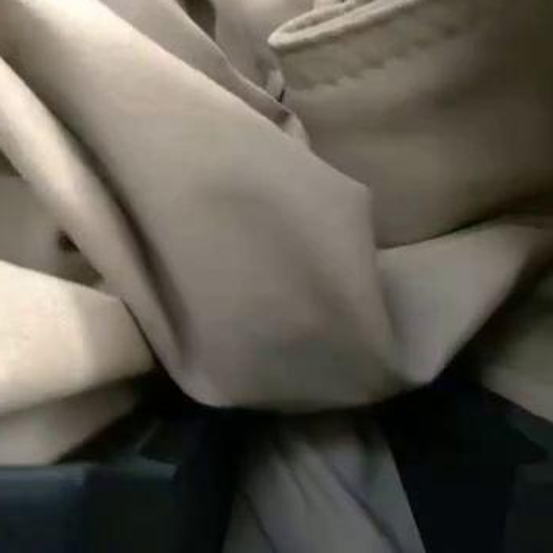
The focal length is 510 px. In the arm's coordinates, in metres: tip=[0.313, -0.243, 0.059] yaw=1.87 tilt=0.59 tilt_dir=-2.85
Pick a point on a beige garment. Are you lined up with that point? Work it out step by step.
Beige garment: at (228, 273)
Where the gripper would land: (309, 360)
Offset right in the picture ≈ -0.015 m
Offset up in the picture ≈ 0.010 m
Picture right, in the arm's axes = (cos(yaw), sin(yaw)) = (cos(1.87), sin(1.87)) = (-0.295, 0.956)
Picture up, in the arm's axes = (-sin(yaw), cos(yaw)) = (-0.956, -0.295)
Move = offset right * picture right + offset up * picture up = -0.015 * (-0.295, 0.956) + 0.010 * (-0.956, -0.295) = (-0.005, -0.017) m
New position = tip + move = (0.313, -0.243) + (-0.005, -0.017) = (0.308, -0.260) m
Distance to move = sqrt((-0.005)^2 + (-0.017)^2) = 0.018 m
Lined up (within 0.02 m)? 0.018 < 0.02, so yes
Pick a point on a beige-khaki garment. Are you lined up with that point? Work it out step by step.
Beige-khaki garment: at (288, 388)
Where the gripper would land: (309, 360)
Offset right in the picture ≈ -0.005 m
Offset up in the picture ≈ -0.007 m
Picture right, in the arm's axes = (cos(yaw), sin(yaw)) = (cos(1.87), sin(1.87)) = (-0.295, 0.956)
Picture up, in the arm's axes = (-sin(yaw), cos(yaw)) = (-0.956, -0.295)
Move = offset right * picture right + offset up * picture up = -0.005 * (-0.295, 0.956) + (-0.007) * (-0.956, -0.295) = (0.008, -0.003) m
New position = tip + move = (0.313, -0.243) + (0.008, -0.003) = (0.321, -0.246) m
Distance to move = sqrt(0.008^2 + (-0.003)^2) = 0.009 m
Lined up (within 0.02 m)? 0.009 < 0.02, so yes
